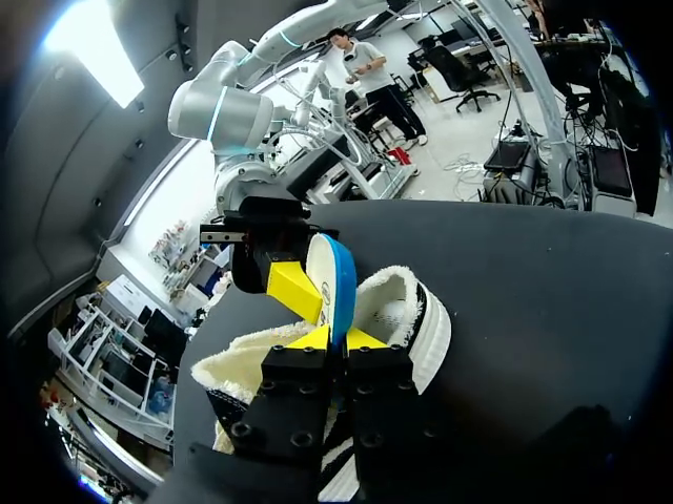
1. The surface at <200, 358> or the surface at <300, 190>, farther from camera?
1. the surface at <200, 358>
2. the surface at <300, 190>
2
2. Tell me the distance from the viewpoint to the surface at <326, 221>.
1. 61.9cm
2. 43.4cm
2
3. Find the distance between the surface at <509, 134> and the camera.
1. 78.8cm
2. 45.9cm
1
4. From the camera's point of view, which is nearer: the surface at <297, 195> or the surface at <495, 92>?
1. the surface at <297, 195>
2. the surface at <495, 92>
1
